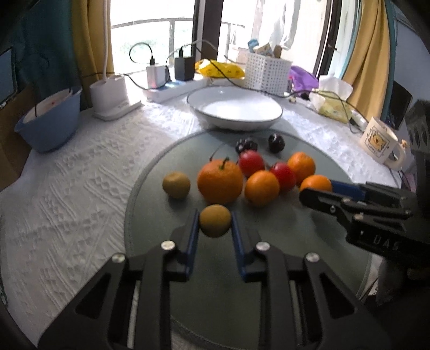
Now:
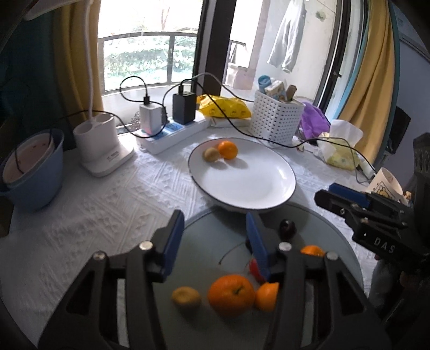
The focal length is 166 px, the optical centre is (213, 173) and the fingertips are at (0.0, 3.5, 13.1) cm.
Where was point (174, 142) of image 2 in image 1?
[176, 93]
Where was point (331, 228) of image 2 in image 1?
[322, 154]
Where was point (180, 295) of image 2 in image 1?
[169, 176]
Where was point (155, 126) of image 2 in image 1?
[160, 80]
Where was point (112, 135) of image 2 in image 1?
[122, 90]
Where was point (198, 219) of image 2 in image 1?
[194, 135]
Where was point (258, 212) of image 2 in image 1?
[248, 127]
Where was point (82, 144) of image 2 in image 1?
[97, 96]
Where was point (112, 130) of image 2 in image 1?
[122, 86]
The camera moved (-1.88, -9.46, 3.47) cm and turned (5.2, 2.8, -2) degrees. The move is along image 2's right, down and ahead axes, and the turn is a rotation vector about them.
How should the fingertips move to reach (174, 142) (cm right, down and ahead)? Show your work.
Same point in image 1: (176, 93)
Lens distortion: too large to triangulate
Depth ≈ 32.7 cm
Right of the camera ≈ -8.1 cm
Down from the camera ≈ -6.4 cm
From the fingertips = (right, down, depth) - fingertips = (-8.1, -6.4, 32.7) - (0.0, 3.5, 13.1) = (-8.1, -9.9, 19.6) cm
Would closing now pinch that exact spot? no
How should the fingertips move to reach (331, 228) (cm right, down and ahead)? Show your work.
Same point in image 1: (322, 154)
Lens distortion: too large to triangulate
Depth ≈ 21.3 cm
Right of the camera ≈ 19.7 cm
Down from the camera ≈ 9.1 cm
From the fingertips = (right, down, depth) - fingertips = (19.7, 9.1, 21.3) - (0.0, 3.5, 13.1) = (19.7, 5.6, 8.2) cm
Would closing now pinch that exact spot? no
